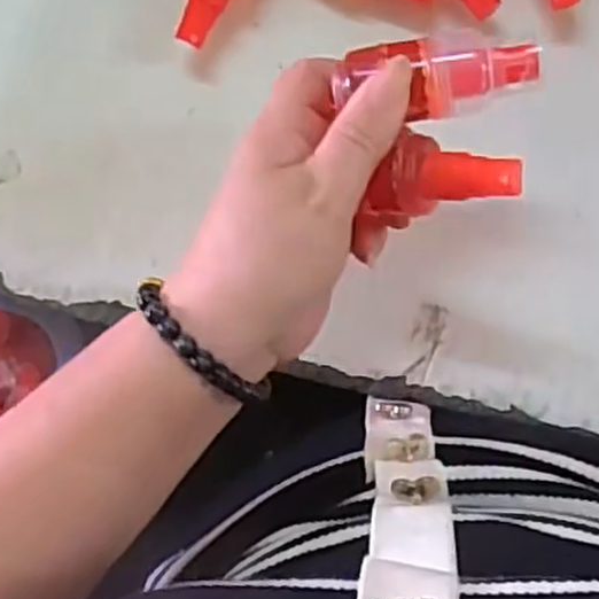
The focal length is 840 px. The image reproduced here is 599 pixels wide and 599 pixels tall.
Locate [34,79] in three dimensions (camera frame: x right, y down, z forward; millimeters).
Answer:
(-132, -110, 430)

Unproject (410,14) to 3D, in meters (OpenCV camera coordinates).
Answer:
(0.053, -0.136, 0.397)

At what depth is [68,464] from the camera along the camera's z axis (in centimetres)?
30.0

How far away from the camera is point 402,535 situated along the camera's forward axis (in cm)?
27.8

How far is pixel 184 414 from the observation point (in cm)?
32.0

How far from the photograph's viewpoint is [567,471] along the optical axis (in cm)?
33.1

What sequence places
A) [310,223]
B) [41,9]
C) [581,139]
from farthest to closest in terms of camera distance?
[41,9] > [581,139] > [310,223]

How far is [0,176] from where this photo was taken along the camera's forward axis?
433 mm

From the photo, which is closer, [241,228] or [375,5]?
[241,228]

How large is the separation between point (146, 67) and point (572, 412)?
0.26m

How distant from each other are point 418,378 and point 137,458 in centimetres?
14.6

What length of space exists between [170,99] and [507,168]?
187mm

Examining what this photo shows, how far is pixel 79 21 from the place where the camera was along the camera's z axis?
1.383ft

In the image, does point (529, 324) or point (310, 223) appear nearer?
point (310, 223)

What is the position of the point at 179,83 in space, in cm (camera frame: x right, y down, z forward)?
(-5.8, -10.5, 41.1)

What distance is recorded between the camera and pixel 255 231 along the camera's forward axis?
0.29 meters

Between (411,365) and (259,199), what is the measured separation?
14.5 centimetres

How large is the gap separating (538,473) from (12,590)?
201 mm

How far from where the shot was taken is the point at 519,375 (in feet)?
1.29

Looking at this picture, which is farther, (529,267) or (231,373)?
(529,267)

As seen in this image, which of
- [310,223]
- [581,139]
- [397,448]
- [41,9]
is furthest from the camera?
[41,9]

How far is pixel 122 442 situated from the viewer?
0.31 meters

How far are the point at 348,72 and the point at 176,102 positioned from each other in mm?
127
